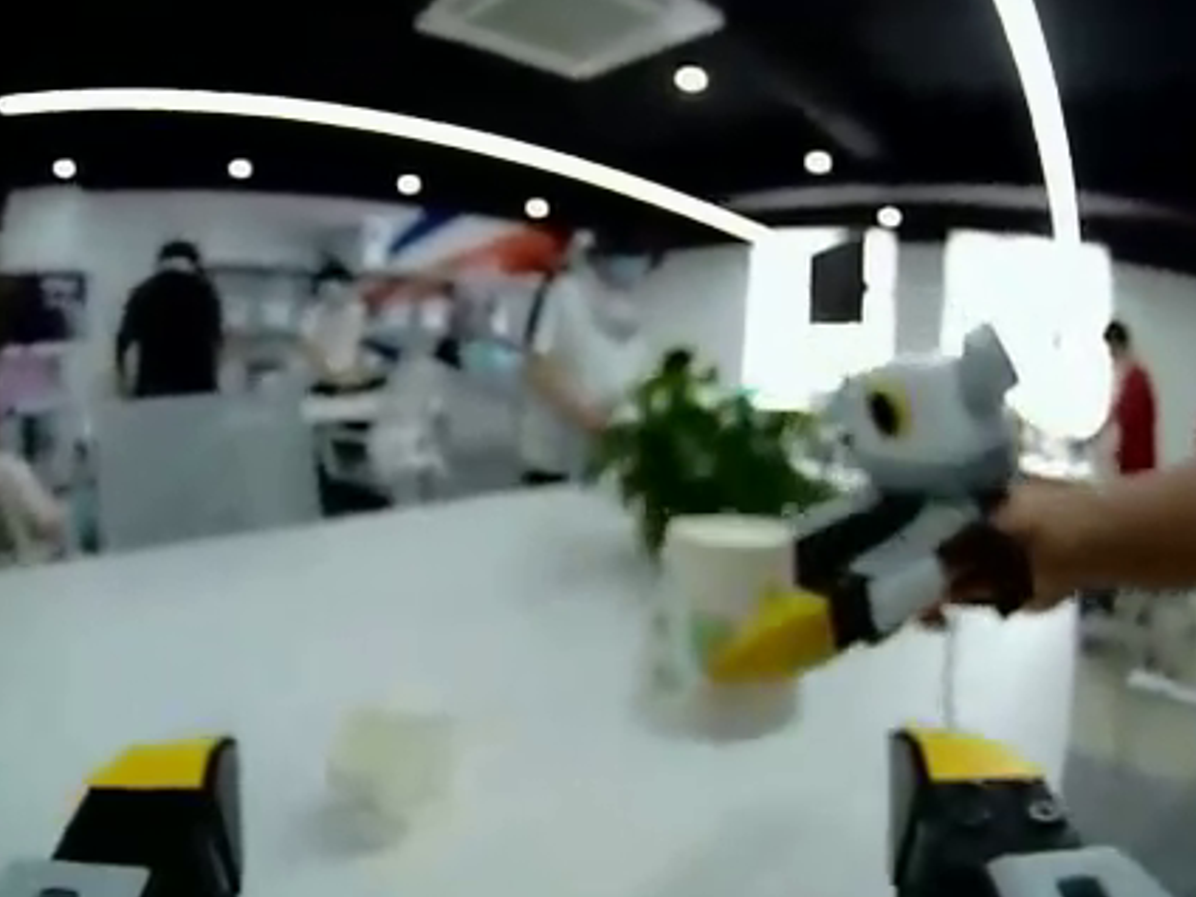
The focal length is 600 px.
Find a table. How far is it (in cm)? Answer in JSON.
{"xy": [122, 638], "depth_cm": 59.0}
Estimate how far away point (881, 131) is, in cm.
305.5
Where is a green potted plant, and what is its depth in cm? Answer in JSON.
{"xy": [700, 441], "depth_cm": 77.6}
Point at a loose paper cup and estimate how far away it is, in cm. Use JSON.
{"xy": [390, 765], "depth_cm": 35.1}
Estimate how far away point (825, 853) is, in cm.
35.6
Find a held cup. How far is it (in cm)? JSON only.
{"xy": [720, 596], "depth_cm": 22.3}
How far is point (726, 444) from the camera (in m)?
0.781
